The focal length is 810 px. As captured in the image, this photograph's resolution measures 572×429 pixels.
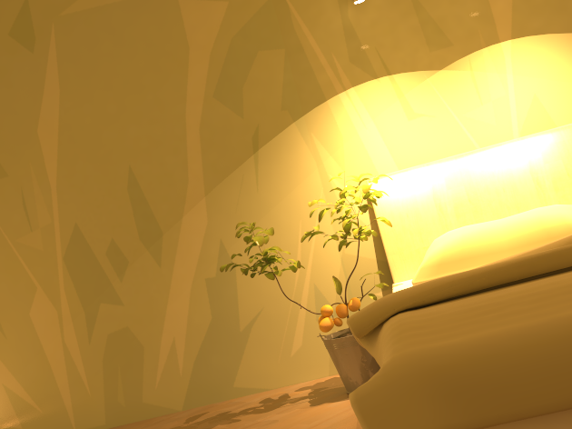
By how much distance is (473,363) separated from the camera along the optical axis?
1.66m

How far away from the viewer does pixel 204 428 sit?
359 centimetres

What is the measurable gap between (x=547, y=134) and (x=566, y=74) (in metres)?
0.32

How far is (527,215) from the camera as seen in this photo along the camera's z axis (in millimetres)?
3372

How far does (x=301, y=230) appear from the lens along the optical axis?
4.05 metres

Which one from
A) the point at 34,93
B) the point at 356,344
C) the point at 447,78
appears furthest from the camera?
the point at 34,93

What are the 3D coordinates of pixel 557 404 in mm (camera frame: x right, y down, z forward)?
(535, 372, 1624)

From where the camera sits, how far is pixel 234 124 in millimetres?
4091

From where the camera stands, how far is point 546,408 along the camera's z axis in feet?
5.34

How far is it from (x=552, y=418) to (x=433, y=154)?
2.41 meters

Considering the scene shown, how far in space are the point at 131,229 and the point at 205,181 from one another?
0.47 metres

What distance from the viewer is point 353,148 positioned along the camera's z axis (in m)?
4.02

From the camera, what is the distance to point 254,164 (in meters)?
4.08

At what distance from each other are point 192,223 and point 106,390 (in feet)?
3.23

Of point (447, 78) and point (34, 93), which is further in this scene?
point (34, 93)

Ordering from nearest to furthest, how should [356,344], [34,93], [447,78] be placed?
[356,344], [447,78], [34,93]

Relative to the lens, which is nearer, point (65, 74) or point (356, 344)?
point (356, 344)

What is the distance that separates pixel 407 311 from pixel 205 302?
6.11ft

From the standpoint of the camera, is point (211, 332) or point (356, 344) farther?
point (211, 332)

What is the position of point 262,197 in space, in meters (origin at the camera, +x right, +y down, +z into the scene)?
(-0.12, -0.09, 4.08)

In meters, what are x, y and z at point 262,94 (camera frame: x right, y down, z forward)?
(-0.12, -0.61, 4.07)

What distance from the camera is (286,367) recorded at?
407 cm

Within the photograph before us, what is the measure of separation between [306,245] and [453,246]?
931 mm
